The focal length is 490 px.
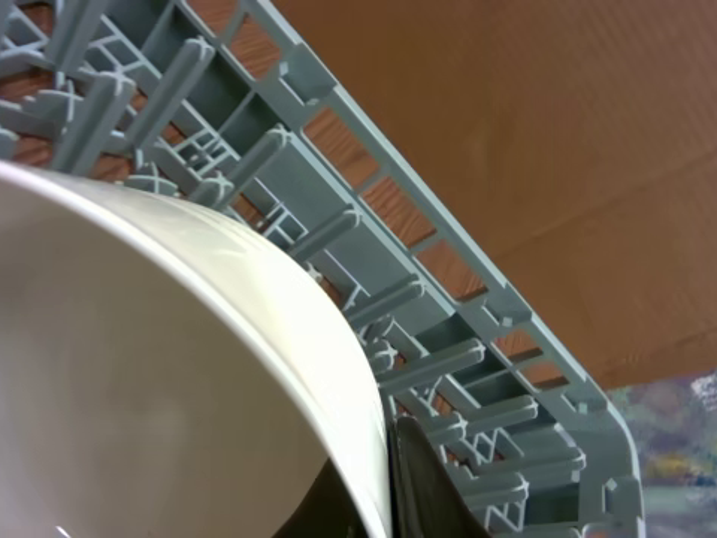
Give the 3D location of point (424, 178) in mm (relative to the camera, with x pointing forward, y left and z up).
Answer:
(469, -65, 88)

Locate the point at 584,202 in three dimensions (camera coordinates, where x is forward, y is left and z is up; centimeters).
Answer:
(42.3, -20.3, 5.9)

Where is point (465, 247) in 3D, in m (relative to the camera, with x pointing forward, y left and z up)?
(0.297, -0.066, 0.013)

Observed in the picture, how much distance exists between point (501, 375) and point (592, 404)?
6.7cm

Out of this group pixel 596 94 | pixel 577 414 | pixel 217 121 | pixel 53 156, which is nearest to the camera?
pixel 53 156

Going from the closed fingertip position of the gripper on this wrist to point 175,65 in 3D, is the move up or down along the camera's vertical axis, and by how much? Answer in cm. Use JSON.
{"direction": "up", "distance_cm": 12.9}

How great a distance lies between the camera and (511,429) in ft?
1.168

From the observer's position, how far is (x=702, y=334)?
445 mm

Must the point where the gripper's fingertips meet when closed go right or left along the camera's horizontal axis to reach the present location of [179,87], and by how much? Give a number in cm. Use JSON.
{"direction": "left", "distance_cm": 9.0}

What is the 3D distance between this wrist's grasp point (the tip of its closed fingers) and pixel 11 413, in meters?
0.089

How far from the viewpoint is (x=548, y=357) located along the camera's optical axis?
32.5 centimetres

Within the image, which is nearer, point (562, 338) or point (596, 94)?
point (596, 94)

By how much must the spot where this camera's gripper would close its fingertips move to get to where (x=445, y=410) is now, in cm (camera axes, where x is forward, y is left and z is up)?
(26.7, -6.1, -7.2)

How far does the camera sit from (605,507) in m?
0.315

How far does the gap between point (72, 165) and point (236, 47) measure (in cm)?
11.0

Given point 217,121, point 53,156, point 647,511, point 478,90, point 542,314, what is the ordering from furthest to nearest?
point 647,511 → point 542,314 → point 478,90 → point 217,121 → point 53,156

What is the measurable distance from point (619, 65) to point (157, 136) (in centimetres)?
32.9

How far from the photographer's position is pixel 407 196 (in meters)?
0.297

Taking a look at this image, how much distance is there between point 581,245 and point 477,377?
18.6cm

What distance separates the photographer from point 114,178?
0.261 metres

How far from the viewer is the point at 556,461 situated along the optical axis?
34.6 cm

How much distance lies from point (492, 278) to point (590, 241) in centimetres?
19.3

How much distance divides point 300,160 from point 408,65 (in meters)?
0.187

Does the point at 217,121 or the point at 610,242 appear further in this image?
the point at 610,242

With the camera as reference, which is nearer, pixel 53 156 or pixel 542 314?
pixel 53 156

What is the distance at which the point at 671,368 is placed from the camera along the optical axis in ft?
1.568

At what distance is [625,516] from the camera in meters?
0.304
